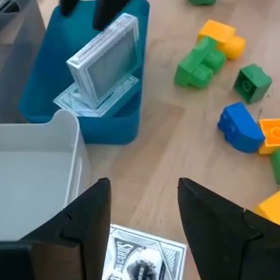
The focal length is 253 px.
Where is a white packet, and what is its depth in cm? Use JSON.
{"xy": [105, 65], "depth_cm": 27.5}
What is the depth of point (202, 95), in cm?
31.6
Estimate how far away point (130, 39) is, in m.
0.281
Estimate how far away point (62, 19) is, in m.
0.339
